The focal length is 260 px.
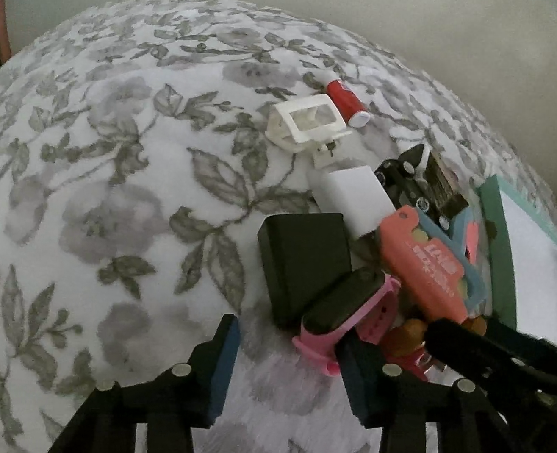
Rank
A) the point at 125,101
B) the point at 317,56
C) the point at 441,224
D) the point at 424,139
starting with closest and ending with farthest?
1. the point at 441,224
2. the point at 125,101
3. the point at 424,139
4. the point at 317,56

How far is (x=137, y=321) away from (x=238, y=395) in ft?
0.211

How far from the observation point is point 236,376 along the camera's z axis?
113mm

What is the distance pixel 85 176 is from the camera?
5.65 inches

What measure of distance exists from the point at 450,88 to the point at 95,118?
23.22 inches

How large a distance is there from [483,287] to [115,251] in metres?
0.204

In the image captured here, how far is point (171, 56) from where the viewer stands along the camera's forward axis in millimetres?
226

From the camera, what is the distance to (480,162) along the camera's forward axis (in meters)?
0.268

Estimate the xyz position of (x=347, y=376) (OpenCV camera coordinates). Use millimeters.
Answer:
(26, 56, 84)

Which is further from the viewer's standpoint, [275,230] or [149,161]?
[149,161]

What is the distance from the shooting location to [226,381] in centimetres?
8.3

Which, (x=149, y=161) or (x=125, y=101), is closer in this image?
(x=149, y=161)

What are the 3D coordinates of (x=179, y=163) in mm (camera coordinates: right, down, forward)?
(-66, -43, 162)

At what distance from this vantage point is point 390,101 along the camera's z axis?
26.5cm

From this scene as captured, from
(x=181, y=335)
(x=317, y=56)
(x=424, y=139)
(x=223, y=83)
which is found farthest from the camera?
(x=317, y=56)

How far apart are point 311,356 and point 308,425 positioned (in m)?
0.047

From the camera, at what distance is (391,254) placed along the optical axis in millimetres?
126

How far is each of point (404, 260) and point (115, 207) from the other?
0.169 metres

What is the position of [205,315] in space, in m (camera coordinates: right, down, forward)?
(-0.038, 0.045, 0.124)

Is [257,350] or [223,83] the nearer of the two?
[257,350]

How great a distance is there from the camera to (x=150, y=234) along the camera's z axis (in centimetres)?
13.7

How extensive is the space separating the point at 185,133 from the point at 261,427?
19.3 centimetres

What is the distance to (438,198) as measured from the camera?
155 mm
